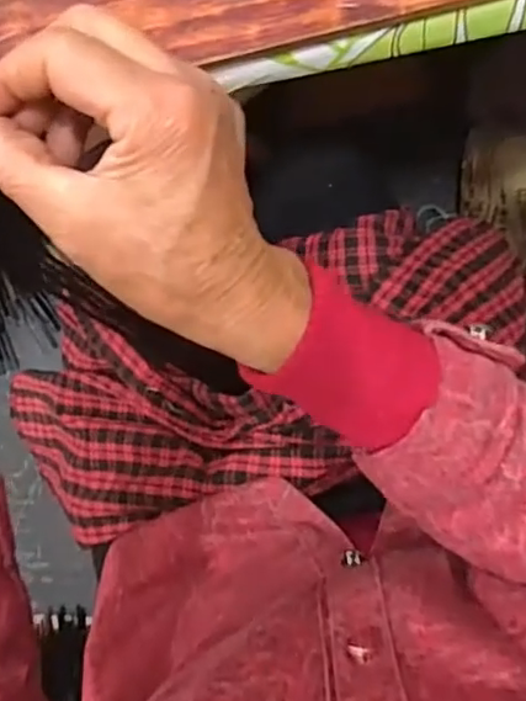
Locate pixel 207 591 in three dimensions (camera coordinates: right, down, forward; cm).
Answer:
(-3.5, 14.4, 44.3)

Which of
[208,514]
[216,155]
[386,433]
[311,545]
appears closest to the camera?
[216,155]

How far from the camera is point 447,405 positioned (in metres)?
0.277

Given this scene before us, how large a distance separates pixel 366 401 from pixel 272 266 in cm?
6.0

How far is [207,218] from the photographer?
233 mm

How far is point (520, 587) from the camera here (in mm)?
313

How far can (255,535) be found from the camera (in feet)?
1.520

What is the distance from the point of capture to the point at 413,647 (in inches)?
11.87

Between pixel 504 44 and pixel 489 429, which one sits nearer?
pixel 489 429

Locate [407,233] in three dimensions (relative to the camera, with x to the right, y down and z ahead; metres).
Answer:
(0.115, -0.097, 0.587)

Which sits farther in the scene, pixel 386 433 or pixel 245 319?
pixel 386 433

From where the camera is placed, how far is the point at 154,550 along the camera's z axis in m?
0.497

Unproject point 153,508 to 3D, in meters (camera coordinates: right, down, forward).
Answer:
(-0.081, 0.112, 0.517)

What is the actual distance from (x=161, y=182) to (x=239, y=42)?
20.4 cm

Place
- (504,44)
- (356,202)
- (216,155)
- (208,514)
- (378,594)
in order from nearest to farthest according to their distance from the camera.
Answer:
(216,155) → (378,594) → (208,514) → (356,202) → (504,44)

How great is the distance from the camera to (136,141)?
0.218 meters

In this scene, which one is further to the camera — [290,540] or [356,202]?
[356,202]

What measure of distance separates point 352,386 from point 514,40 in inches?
37.82

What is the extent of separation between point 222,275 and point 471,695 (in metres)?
0.170

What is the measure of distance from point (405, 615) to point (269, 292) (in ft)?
0.502

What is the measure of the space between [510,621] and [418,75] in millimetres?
959

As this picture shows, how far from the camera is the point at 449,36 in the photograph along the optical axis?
412 millimetres

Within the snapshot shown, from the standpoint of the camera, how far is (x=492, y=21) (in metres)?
0.411
